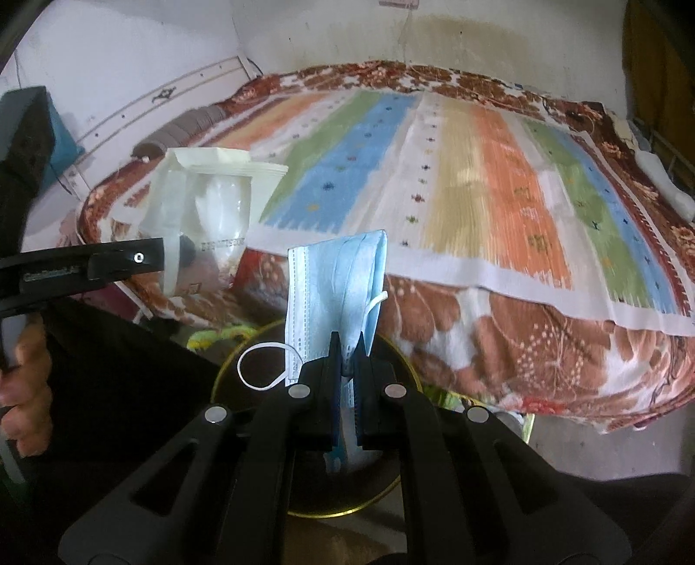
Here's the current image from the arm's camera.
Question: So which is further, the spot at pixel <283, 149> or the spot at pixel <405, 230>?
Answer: The spot at pixel <283, 149>

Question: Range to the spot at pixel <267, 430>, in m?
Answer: Around 0.061 m

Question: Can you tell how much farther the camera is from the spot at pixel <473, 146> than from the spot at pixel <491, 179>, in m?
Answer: Around 0.081 m

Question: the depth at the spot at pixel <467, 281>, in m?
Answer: Around 0.266 m

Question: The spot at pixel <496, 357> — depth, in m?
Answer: Around 0.256 m

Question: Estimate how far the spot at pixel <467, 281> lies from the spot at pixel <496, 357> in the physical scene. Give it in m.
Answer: Around 0.096 m

